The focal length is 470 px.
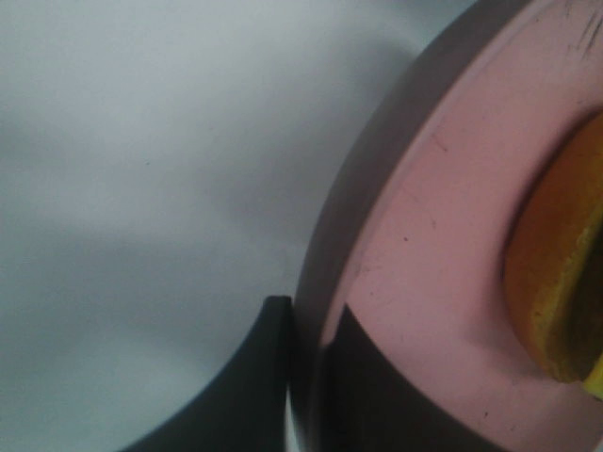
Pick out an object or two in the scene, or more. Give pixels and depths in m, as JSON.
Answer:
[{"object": "pink plate", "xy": [452, 235], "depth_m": 0.132}]

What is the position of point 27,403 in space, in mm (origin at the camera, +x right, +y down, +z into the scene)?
(-120, 86, 208)

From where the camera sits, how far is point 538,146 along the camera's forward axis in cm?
13.5

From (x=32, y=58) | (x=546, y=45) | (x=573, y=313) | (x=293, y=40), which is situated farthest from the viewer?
(x=293, y=40)

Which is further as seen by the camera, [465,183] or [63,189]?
[63,189]

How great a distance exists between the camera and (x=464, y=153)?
12.2 cm

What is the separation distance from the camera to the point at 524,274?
0.14 m

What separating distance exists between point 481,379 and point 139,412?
0.18m

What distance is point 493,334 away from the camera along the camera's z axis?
0.496 ft

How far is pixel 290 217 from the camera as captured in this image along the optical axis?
25.4 cm

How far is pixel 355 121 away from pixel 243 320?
126mm

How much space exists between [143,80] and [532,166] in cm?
14.4

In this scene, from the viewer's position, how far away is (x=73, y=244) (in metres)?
0.19

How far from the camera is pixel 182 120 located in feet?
0.66

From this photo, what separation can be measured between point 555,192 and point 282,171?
0.13m

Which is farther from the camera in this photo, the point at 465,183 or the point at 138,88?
the point at 138,88

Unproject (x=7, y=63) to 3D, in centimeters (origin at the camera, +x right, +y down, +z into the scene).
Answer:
(-10.0, -4.9, 16.2)

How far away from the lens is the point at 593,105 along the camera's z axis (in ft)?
0.45
